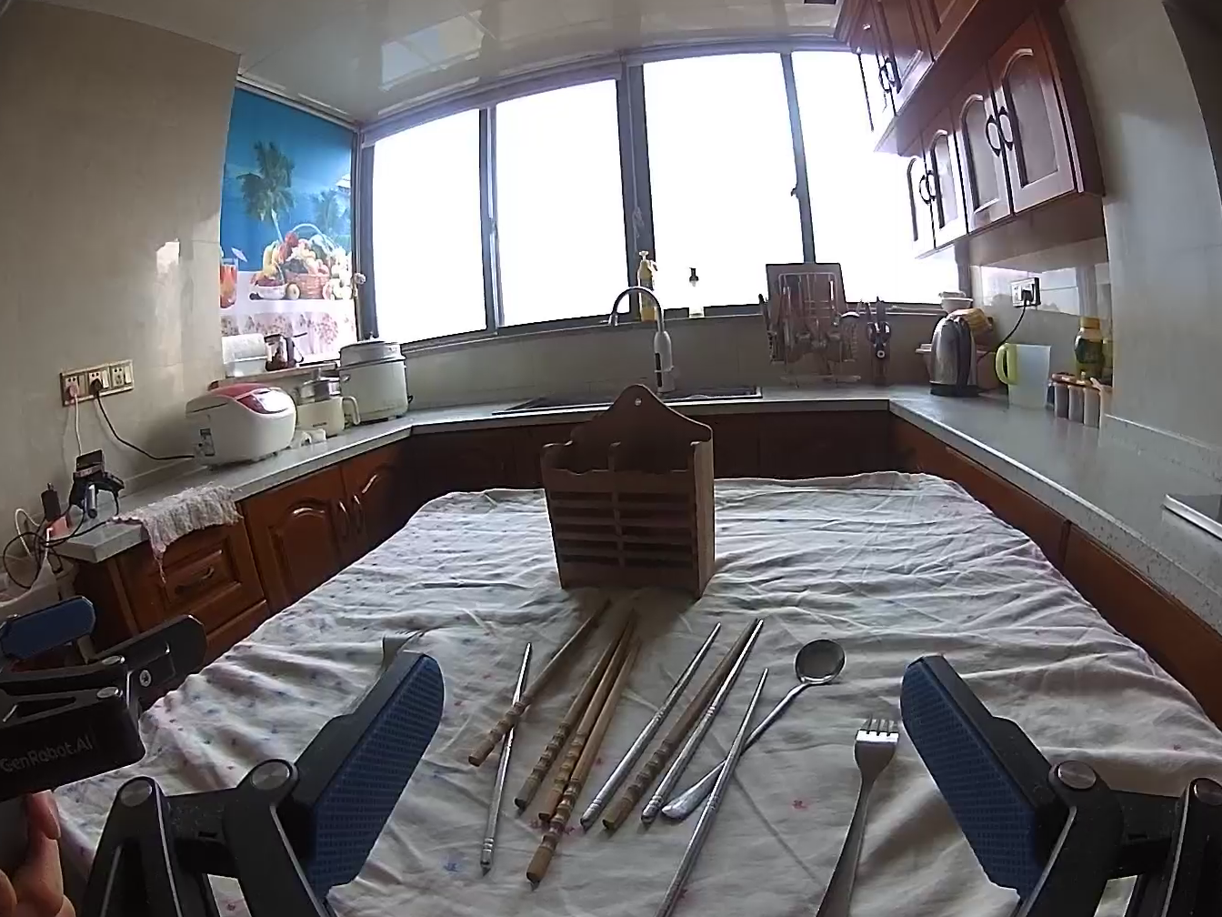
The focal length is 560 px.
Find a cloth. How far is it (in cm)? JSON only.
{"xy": [896, 567], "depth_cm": 51.6}
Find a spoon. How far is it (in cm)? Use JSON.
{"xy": [820, 660], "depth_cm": 36.8}
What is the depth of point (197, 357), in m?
1.257
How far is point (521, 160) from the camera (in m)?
2.083
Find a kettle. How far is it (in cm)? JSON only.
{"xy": [952, 348], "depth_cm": 138.6}
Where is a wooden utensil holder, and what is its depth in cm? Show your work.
Position in the image: (628, 488)
Opposite edges: (626, 389), (628, 586)
Size in pixels = sqrt((628 - 626)^2 + (586 - 389)^2) = 197 px
Actual size: about 18.9 cm
Depth = focal length * actual size / size in pixels = 560 * 18.9 / 197 = 53.7 cm
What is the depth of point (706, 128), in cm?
195.1
